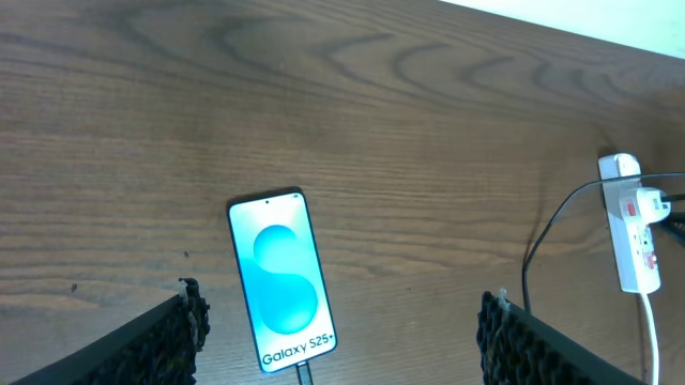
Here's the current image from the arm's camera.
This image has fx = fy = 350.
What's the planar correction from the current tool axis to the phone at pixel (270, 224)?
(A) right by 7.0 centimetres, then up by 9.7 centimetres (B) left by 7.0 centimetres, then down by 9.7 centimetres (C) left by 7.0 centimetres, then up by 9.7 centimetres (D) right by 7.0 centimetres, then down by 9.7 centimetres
B
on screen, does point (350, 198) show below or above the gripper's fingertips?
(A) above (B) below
A
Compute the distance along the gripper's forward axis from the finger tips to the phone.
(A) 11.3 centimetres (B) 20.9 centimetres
B
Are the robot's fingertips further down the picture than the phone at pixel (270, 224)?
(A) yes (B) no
A
